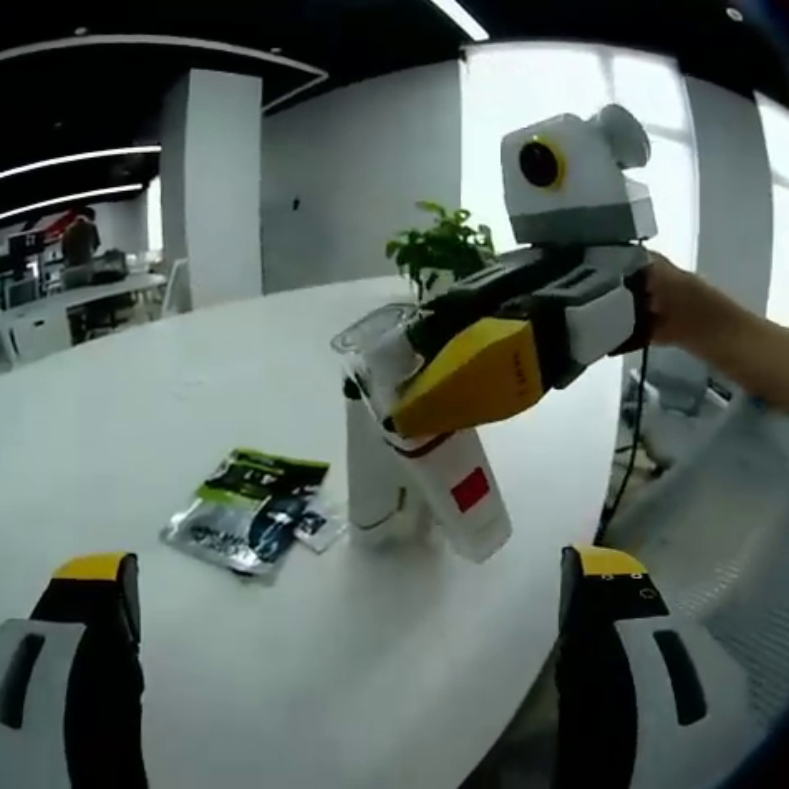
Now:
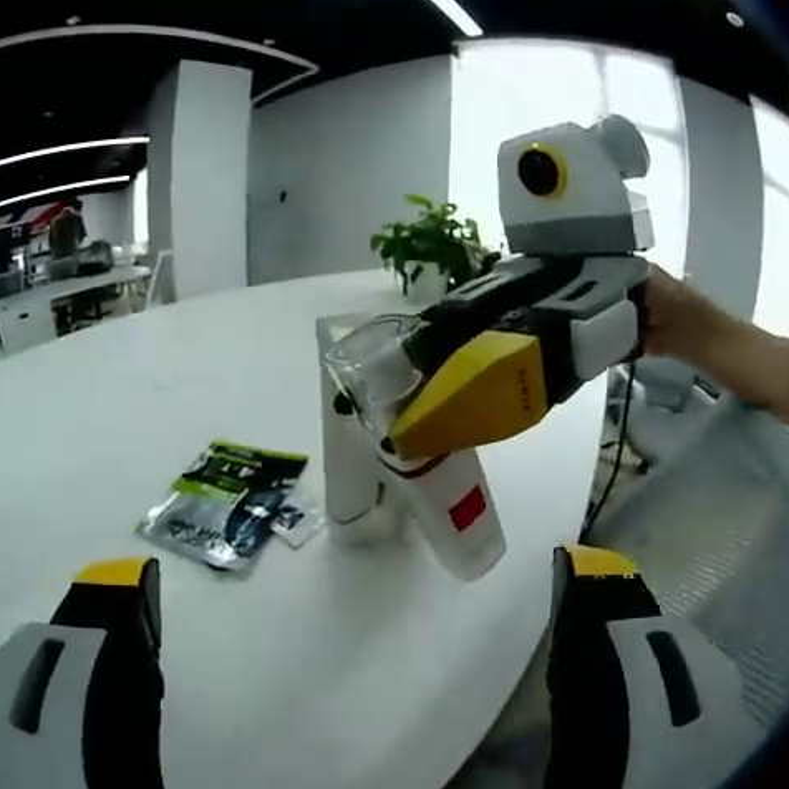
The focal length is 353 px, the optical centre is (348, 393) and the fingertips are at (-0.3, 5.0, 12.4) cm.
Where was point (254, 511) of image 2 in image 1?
[277, 517]
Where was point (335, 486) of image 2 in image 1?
[356, 490]
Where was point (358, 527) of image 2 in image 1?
[380, 532]
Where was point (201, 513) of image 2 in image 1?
[225, 519]
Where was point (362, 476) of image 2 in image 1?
[384, 482]
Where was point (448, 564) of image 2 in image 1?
[460, 551]
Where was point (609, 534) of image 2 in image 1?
[624, 538]
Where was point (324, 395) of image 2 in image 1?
[344, 398]
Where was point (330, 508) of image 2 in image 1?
[352, 513]
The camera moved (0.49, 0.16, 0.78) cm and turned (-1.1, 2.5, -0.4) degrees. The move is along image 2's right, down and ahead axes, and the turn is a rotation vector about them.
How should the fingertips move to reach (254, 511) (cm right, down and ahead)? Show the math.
Match in image 1: (277, 517)
Lens distortion: small
With the camera's turn undone = (277, 517) rotated by (1.1, -2.5, 0.4) degrees = (260, 510)
Parallax in x = 260 - 254 = 6 px, too small to triangulate
Depth by eye ≈ 29.0 cm
Right of the camera ≈ -8.3 cm
Down from the camera ≈ 10.4 cm
Offset = (right, down, depth) - fingertips = (-8.3, 10.4, 29.0) - (-0.3, 5.0, 12.4) = (-8.0, 5.4, 16.6) cm
If I closed now, would that point be between the fingertips? no
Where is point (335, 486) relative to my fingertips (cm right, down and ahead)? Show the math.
Match in image 1: (356, 490)
Lens distortion: small
With the camera's turn undone = (356, 490) rotated by (1.1, -2.5, 0.4) degrees = (340, 483)
Parallax in x = 340 - 335 = 5 px, too small to triangulate
Depth by eye ≈ 23.7 cm
Right of the camera ≈ -0.9 cm
Down from the camera ≈ 6.4 cm
Offset = (right, down, depth) - fingertips = (-0.9, 6.4, 23.7) - (-0.3, 5.0, 12.4) = (-0.6, 1.4, 11.3) cm
If I closed now, would that point be between the fingertips? no
